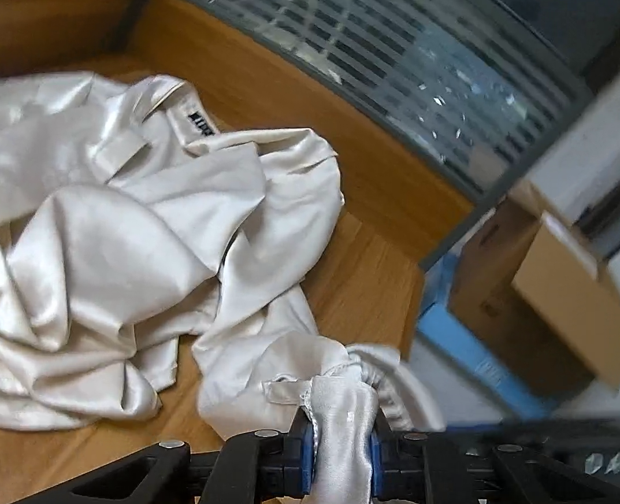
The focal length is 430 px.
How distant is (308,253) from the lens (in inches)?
16.45

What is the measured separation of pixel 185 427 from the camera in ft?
0.88

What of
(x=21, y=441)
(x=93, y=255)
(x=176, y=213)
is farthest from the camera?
(x=176, y=213)

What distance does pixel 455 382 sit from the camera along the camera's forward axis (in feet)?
2.33

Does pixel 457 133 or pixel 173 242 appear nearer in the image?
pixel 173 242

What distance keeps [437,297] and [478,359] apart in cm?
12.9

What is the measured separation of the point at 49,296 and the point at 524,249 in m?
0.59

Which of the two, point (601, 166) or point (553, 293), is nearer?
point (553, 293)

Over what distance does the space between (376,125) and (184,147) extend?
0.800 ft

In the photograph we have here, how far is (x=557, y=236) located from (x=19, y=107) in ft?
2.32

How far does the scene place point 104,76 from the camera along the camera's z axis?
1.725 feet

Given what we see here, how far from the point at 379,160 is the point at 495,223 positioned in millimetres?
329

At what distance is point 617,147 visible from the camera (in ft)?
3.72

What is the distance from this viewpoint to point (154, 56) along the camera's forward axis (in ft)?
1.92

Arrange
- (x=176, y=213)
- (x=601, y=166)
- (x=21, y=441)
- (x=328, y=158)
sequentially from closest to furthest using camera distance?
(x=21, y=441)
(x=176, y=213)
(x=328, y=158)
(x=601, y=166)

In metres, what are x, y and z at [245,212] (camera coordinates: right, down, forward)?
(-0.056, -0.035, 0.374)

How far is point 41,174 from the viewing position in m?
0.31

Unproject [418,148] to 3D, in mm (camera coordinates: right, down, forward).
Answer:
(139, -137, 542)

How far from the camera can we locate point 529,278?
1.717 feet

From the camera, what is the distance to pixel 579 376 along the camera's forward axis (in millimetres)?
605

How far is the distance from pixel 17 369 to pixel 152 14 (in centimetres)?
55.3

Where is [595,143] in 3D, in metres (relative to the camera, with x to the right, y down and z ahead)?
(0.916, -0.391, 1.157)
